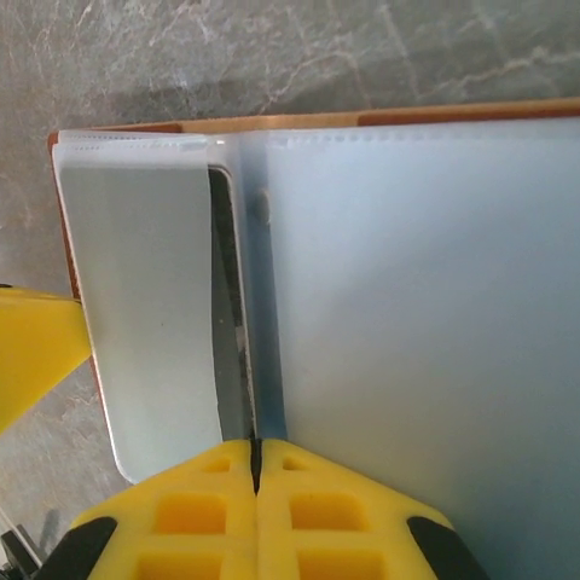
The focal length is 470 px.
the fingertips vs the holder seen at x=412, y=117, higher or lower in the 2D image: Lower.
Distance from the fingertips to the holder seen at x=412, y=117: 7 centimetres.
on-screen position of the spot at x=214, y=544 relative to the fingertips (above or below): Below.
